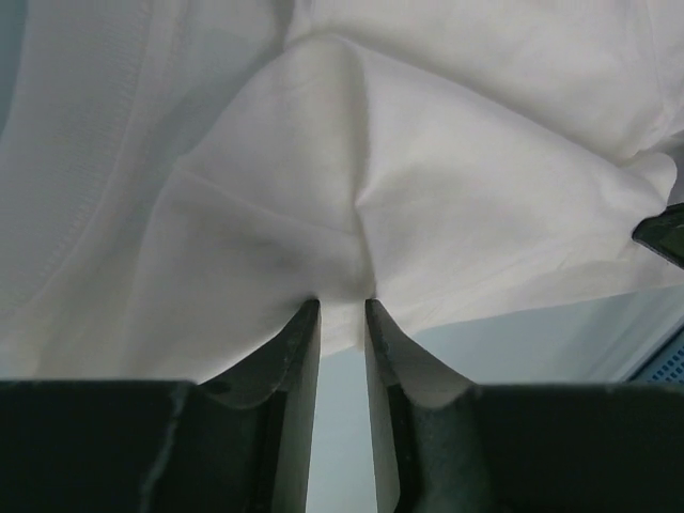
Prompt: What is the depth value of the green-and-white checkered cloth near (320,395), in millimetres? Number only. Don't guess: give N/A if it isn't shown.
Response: N/A

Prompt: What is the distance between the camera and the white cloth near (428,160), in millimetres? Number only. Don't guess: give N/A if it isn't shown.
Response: 136

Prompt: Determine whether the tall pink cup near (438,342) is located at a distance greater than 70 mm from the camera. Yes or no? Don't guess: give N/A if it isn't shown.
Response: N/A

